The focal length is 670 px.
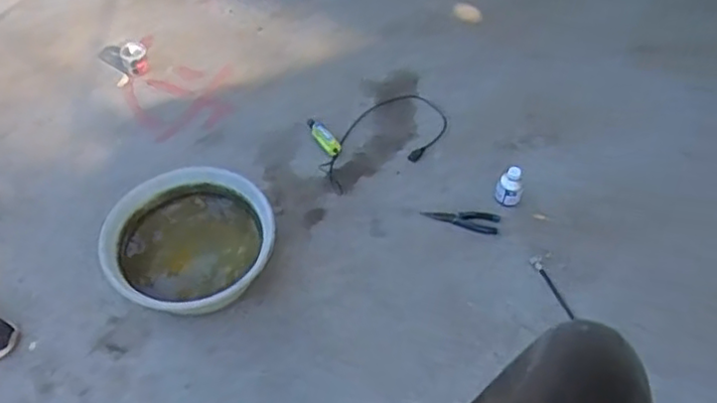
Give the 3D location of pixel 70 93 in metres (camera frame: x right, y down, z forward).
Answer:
(-0.826, -0.309, 1.909)

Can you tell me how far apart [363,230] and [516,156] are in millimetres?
458

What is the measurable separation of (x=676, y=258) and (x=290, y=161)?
94.5cm

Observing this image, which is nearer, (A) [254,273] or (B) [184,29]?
(A) [254,273]

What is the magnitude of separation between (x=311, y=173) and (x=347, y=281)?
1.002 feet

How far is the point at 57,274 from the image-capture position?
5.172 feet

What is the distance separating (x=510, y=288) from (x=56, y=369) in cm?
100.4

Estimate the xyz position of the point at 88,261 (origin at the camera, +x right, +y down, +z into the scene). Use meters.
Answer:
(-0.645, 0.144, 1.594)

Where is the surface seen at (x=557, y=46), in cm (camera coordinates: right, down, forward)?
(58.2, -45.4, 194.8)

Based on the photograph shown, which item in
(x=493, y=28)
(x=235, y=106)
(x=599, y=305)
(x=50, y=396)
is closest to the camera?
(x=50, y=396)

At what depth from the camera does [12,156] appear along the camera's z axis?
1760mm

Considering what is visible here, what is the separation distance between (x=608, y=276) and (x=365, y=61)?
90.7 cm

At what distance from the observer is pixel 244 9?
210.8cm

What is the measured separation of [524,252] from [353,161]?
0.481m

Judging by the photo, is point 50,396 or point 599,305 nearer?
point 50,396

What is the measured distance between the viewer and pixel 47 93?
1.897 metres

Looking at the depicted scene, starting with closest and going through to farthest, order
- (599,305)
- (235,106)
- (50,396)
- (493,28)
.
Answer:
(50,396) → (599,305) → (235,106) → (493,28)

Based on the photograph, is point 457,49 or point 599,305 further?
point 457,49

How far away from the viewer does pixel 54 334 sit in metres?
1.468

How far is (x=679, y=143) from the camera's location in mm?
1701

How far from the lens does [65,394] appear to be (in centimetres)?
135.1

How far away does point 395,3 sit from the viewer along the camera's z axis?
6.922 ft

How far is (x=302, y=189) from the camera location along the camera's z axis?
1.642 metres
